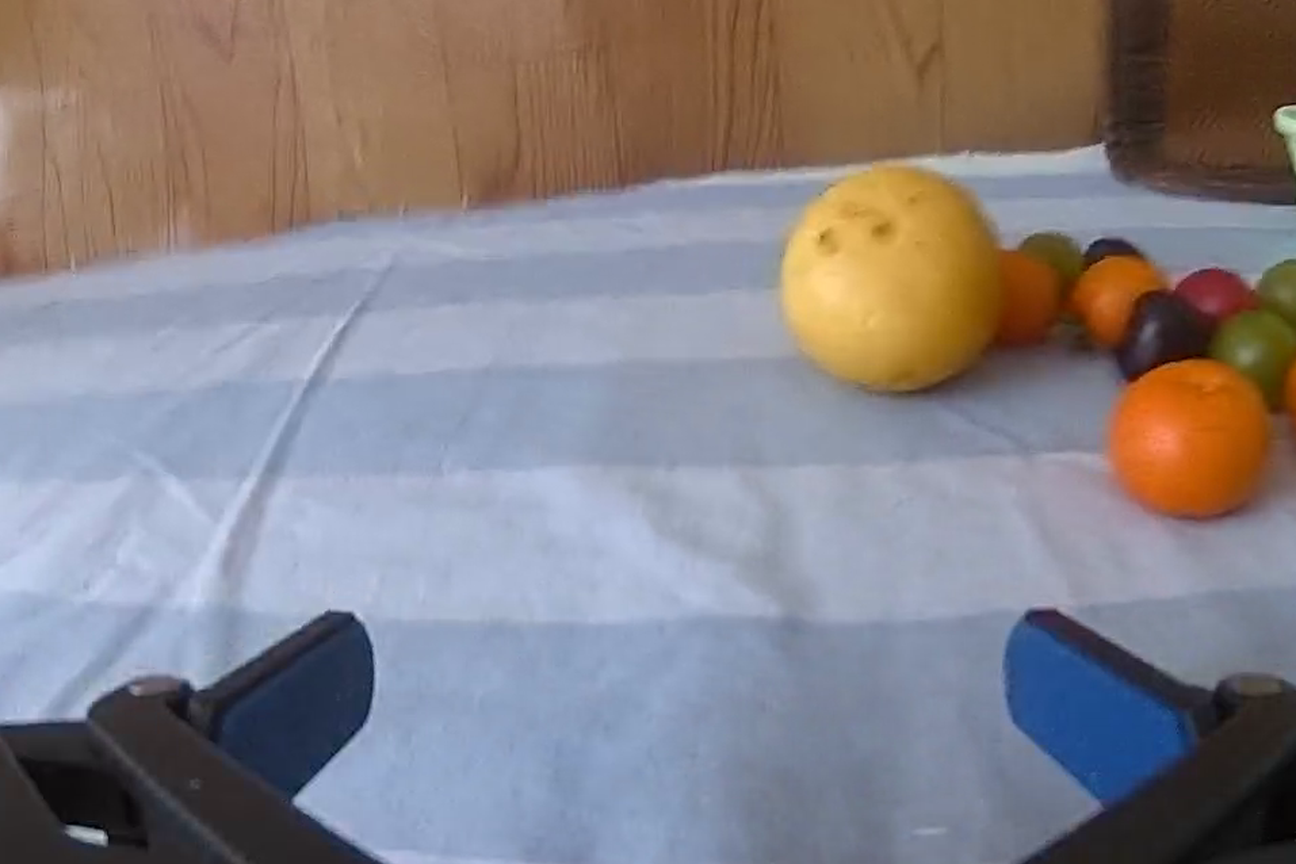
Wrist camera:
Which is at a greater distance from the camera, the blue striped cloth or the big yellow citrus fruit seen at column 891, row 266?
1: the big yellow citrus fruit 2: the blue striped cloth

1

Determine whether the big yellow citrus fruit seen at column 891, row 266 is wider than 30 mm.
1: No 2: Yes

2

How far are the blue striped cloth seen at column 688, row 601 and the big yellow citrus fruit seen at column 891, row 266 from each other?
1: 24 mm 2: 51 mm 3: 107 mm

3

